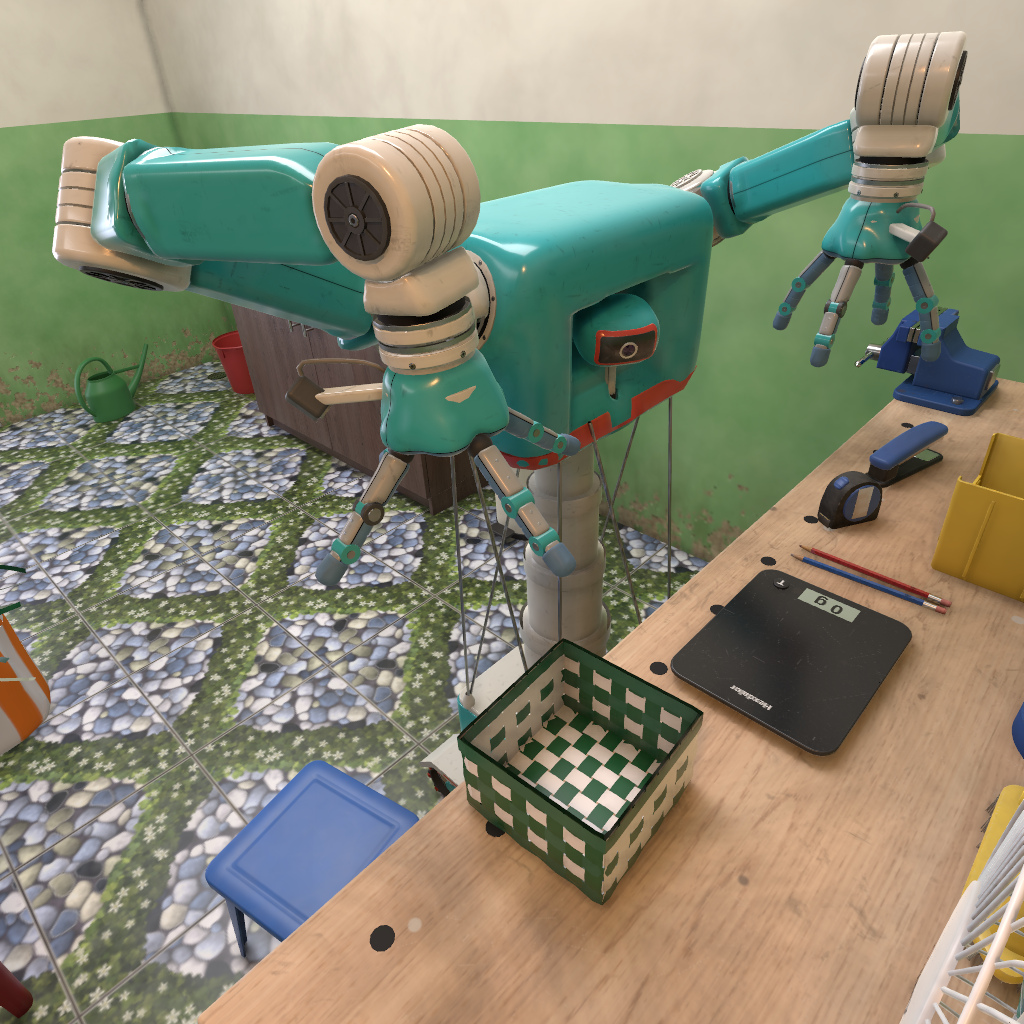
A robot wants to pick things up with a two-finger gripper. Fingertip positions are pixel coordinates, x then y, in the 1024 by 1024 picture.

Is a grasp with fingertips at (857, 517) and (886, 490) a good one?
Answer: No

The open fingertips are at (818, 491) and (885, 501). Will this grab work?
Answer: Yes

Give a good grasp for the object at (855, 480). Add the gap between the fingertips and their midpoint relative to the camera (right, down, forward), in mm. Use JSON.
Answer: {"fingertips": [[816, 487], [889, 505]], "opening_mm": 90, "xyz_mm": [445, -20, 914]}

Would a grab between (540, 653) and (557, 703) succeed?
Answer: Yes

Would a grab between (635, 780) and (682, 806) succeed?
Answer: Yes

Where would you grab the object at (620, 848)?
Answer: [[632, 777], [684, 809]]

